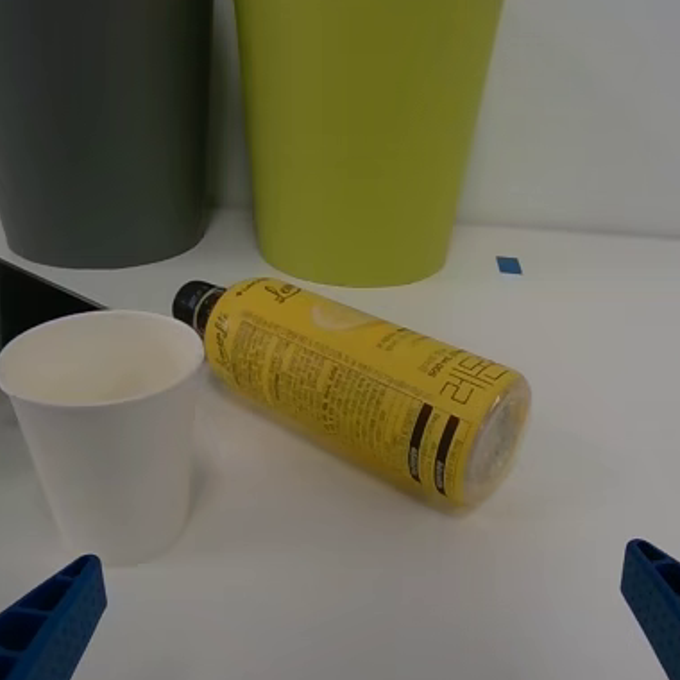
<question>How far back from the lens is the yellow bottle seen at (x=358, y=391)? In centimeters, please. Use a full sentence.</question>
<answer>In this image, the depth of the yellow bottle seen at (x=358, y=391) is roughly 31.2 centimeters.</answer>
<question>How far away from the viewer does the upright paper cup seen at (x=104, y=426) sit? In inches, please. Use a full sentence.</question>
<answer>From the lens, the upright paper cup seen at (x=104, y=426) is about 9.2 inches away.</answer>
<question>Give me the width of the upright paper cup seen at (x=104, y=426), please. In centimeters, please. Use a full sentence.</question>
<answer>The real width of the upright paper cup seen at (x=104, y=426) is roughly 6.3 centimeters.</answer>
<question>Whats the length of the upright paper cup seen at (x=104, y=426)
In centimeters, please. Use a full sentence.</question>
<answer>The longest measurement of the upright paper cup seen at (x=104, y=426) is around 10.0 centimeters.</answer>
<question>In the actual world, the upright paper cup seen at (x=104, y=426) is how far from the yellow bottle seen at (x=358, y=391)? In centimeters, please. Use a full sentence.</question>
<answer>The direct distance between the upright paper cup seen at (x=104, y=426) and the yellow bottle seen at (x=358, y=391) works out to 11.5 centimeters.</answer>
